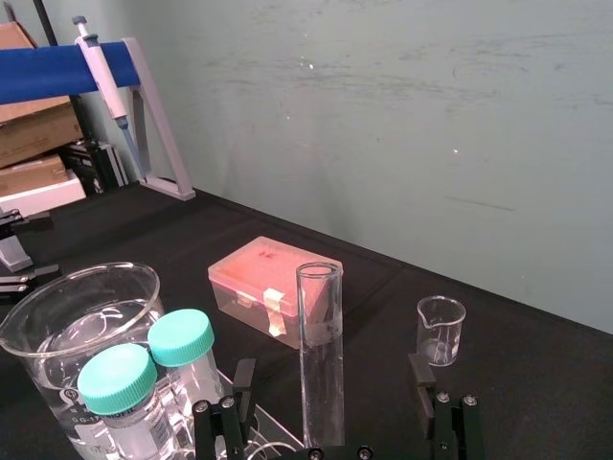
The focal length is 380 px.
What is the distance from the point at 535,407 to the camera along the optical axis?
28.6 cm

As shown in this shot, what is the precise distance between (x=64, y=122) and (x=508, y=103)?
5.601ft

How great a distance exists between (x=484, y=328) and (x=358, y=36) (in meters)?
0.57

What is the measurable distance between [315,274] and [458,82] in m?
0.58

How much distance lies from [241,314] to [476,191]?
1.580 ft

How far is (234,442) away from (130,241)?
50.9 cm

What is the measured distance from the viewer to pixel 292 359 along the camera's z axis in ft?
1.14

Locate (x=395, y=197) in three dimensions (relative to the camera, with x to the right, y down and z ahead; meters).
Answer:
(0.176, -0.079, 0.784)

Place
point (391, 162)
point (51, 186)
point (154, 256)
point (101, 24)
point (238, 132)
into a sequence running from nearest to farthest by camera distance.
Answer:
point (154, 256) → point (391, 162) → point (238, 132) → point (101, 24) → point (51, 186)

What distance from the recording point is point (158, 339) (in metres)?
0.20

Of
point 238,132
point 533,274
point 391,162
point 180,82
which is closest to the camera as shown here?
point 533,274

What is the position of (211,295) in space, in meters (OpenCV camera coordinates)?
(-0.116, 0.070, 0.440)

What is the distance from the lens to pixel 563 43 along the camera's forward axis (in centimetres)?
49.9

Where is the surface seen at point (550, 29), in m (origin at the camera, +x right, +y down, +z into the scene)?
(0.323, -0.278, 0.502)

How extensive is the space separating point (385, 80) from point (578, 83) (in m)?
0.30

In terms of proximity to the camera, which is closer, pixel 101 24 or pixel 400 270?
pixel 400 270

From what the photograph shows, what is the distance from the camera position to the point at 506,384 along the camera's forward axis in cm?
30.5

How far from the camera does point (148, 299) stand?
273mm

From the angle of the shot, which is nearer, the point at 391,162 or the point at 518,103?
the point at 518,103

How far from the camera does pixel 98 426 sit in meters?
0.24

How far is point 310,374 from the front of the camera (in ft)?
0.51

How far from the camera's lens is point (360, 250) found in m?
0.51

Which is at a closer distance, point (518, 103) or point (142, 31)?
point (518, 103)
